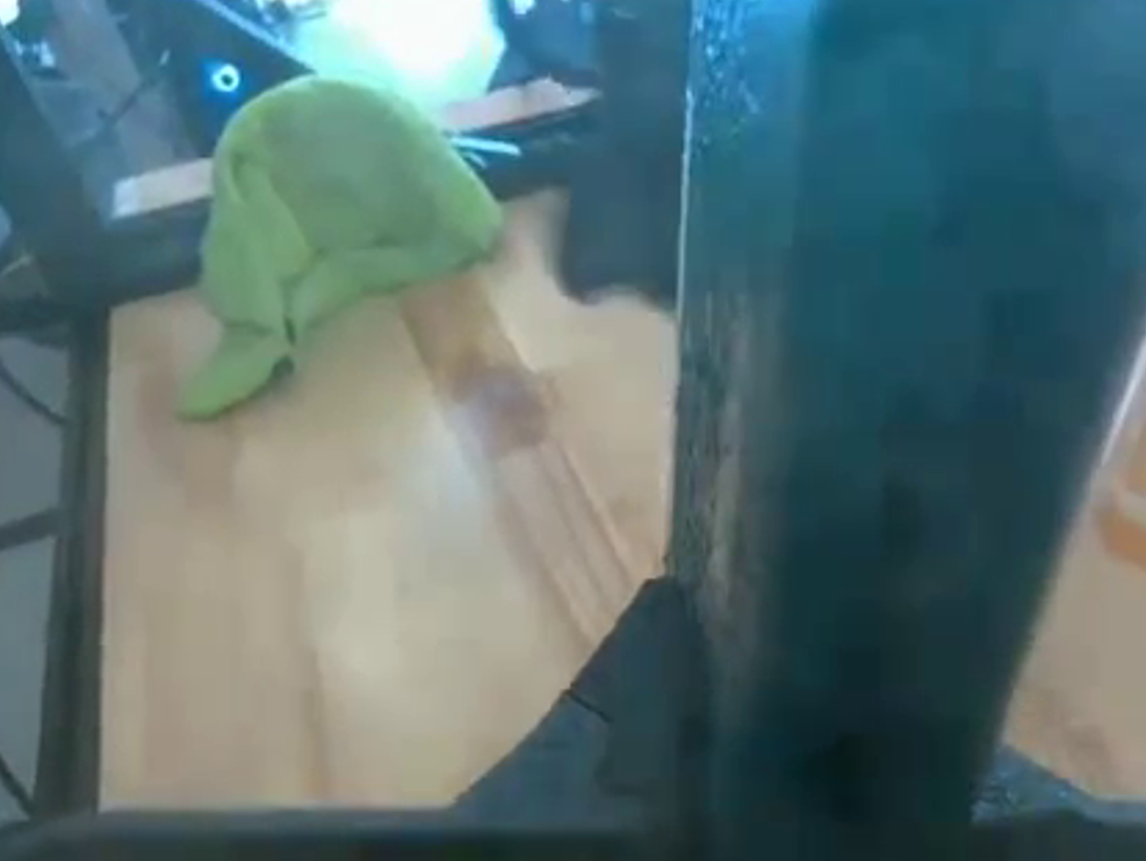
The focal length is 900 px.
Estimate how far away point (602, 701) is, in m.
0.07
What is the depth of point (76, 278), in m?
0.51
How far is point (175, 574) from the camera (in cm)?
37.1
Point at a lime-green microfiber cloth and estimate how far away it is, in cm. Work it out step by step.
Pixel: (355, 211)
Edge pixels: (229, 126), (339, 309)
Span in the image = √((339 - 229)² + (309 - 126)²) = 214 px
Real span ≈ 11.1 cm
Distance = focal length × real span / span in the image = 900 × 11.1 / 214 = 46.7 cm
